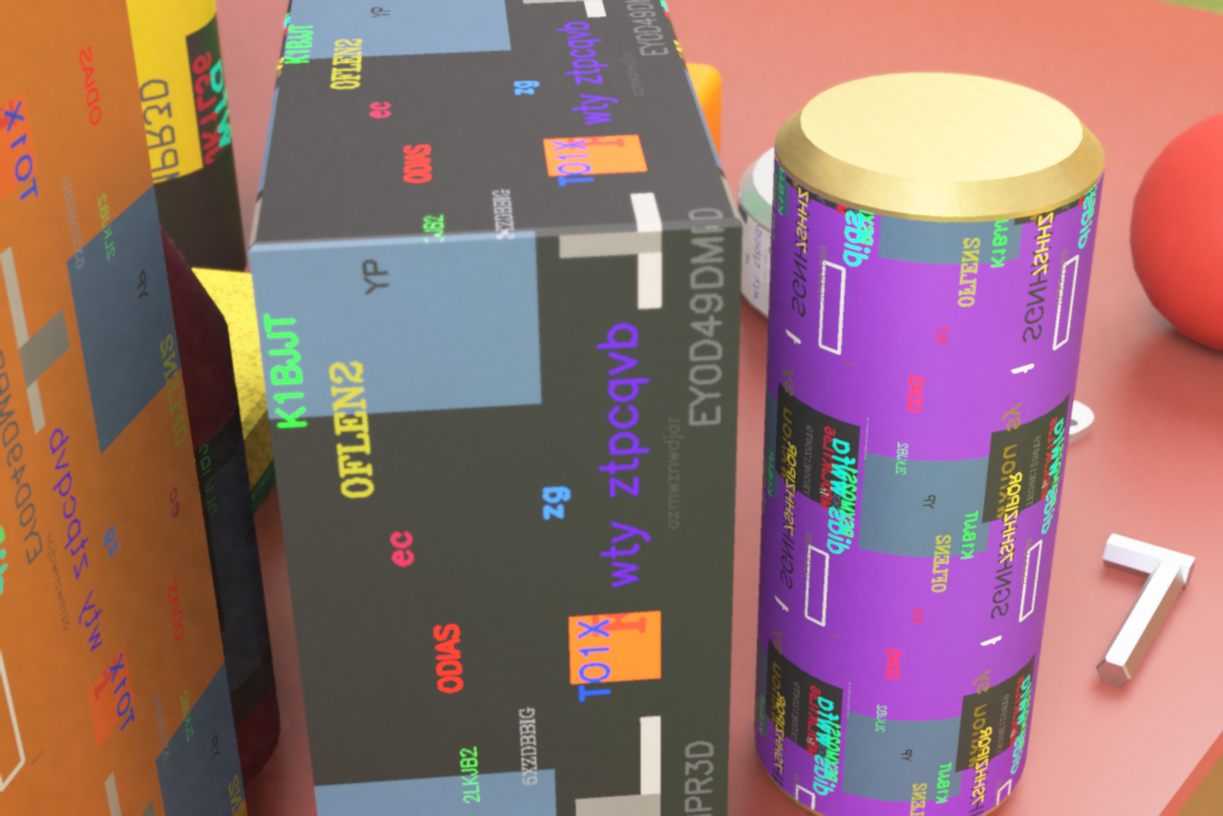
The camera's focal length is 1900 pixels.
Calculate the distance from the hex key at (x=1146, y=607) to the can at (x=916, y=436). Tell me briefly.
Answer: It comes to 12.4 cm.
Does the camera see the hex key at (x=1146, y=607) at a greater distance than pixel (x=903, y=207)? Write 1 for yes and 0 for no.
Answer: 1
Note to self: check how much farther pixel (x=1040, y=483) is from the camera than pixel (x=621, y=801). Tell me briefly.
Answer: The gap is 4.8 cm.
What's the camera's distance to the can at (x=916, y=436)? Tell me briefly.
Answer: Somewhere near 30.7 cm.
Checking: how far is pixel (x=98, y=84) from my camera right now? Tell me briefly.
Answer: It's about 24.6 cm away.
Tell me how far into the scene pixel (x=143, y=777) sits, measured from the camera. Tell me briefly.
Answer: Roughly 28.4 cm.
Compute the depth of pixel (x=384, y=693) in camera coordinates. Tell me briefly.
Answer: Depth: 25.7 cm.
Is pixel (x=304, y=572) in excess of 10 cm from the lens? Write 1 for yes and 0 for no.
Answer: 1
